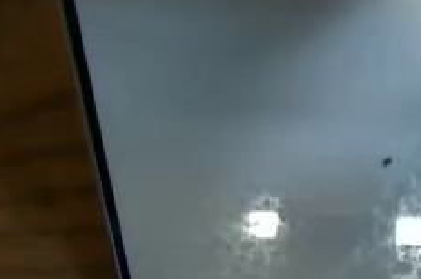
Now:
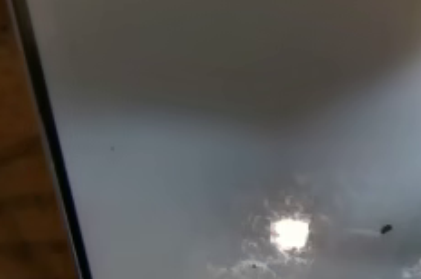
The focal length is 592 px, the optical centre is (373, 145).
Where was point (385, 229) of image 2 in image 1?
[385, 162]
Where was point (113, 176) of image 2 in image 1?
[141, 121]
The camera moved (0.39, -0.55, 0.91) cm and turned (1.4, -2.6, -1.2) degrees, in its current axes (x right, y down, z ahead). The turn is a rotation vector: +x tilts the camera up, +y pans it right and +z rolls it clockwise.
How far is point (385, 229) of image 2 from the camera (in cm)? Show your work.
Same point in image 1: (385, 162)
Lens distortion: small
With the camera's turn undone = (385, 162) rotated by (-1.4, 2.6, 1.2) degrees = (411, 177)
Shift in y = 177 - 229 = -52 px
Pixels from centre = 177 - 145 = 32 px
Depth = (focal length * move down - pixels from centre * move ahead) / shift = (592 * (-0.55) - 32 * 0.91) / (-52) = (-325.6 - 29.12) / (-52) = -354.72 / (-52) = 6.8 cm
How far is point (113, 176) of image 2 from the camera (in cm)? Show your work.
Same point in image 1: (141, 121)
Lens distortion: small
With the camera's turn undone = (141, 121) rotated by (-1.4, 2.6, 1.2) degrees = (172, 131)
Shift in x = 172 - 113 = 59 px
Pixels from centre = 172 - 373 = -201 px
Depth = (focal length * move right - pixels from centre * move ahead) / shift = (592 * 0.39 - (-201) * 0.91) / 59 = (230.88 - (-182.91)) / 59 = 413.79 / 59 = 7.0 cm
